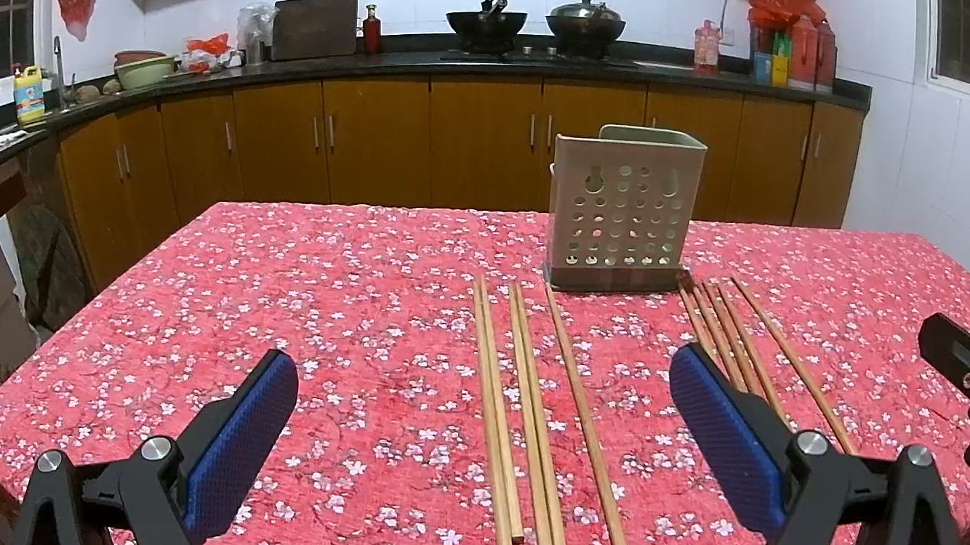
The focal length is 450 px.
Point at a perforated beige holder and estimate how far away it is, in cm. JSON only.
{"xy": [624, 187], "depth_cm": 37.1}
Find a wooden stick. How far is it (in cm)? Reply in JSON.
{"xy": [616, 538], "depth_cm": 17.9}
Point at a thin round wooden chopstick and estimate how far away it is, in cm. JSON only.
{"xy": [483, 289], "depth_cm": 40.8}
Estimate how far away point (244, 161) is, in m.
1.539
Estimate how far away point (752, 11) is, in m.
1.782
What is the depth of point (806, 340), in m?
0.321
